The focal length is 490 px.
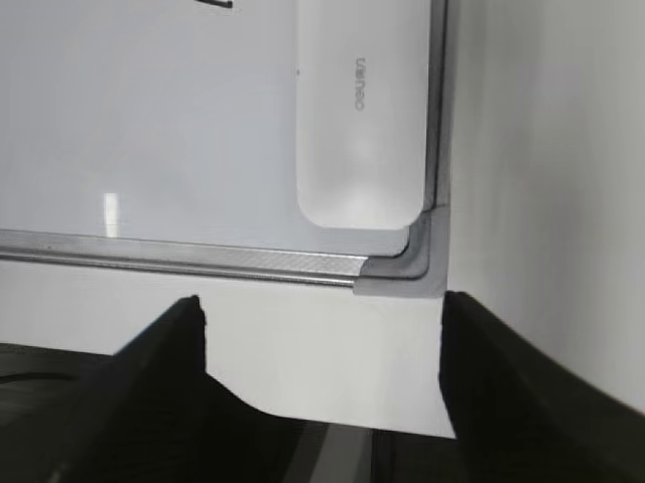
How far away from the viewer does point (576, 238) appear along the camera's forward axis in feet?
0.836

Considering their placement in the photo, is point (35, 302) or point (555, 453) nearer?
point (555, 453)

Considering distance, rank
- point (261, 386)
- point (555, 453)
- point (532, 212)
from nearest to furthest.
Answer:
point (555, 453)
point (532, 212)
point (261, 386)

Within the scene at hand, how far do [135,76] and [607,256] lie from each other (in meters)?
0.271

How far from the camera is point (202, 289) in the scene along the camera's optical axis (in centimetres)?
29.3

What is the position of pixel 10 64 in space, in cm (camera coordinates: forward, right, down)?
(29.7, -18.8, -9.5)

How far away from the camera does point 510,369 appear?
0.278ft

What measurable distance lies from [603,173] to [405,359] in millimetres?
141

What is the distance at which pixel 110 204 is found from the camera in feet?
0.952

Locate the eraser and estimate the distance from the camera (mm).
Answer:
[360, 111], 229 mm

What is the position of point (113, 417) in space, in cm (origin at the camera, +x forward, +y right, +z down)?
(7.1, -3.0, 2.8)

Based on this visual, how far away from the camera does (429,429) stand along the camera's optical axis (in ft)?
0.900

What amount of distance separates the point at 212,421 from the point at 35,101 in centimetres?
21.7

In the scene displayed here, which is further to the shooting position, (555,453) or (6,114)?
(6,114)

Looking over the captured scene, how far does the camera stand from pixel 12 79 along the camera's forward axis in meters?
0.298

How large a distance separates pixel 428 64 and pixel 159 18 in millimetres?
154

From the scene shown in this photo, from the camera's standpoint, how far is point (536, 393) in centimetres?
7.8

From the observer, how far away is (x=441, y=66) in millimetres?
250
